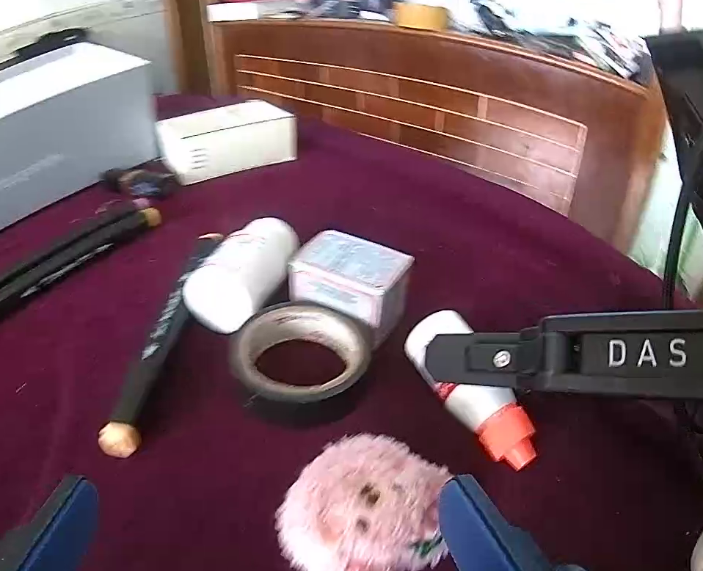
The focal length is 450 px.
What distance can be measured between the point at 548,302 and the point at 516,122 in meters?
0.652

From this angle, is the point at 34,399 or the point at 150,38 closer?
the point at 34,399

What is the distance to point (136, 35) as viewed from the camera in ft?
4.473

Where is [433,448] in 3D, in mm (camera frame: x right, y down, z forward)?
(33, 61, 163)

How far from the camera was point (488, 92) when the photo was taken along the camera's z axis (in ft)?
2.540

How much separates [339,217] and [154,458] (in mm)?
198

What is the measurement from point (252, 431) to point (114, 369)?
75 mm

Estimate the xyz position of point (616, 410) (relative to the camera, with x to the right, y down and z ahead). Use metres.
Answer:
(0.129, 0.052, 0.182)

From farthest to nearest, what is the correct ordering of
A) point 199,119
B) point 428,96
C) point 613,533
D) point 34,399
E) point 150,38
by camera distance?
point 150,38, point 428,96, point 199,119, point 34,399, point 613,533

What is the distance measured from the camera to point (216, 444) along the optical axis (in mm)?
156

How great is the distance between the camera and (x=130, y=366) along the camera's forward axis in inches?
6.62

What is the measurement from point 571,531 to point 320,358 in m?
0.128

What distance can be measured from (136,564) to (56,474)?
0.054 metres

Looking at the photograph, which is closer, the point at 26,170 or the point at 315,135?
the point at 26,170

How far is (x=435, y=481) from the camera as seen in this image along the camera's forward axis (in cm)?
12.8

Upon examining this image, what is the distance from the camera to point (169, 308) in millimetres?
197

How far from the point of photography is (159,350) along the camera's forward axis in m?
0.177

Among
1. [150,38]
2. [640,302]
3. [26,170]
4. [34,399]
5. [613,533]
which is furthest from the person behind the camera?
[150,38]

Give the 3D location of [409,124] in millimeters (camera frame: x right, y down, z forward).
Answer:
(130, -340, 906)

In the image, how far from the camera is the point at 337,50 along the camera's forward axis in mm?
913

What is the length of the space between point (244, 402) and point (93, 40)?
165.3cm

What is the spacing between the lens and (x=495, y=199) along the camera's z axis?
332mm
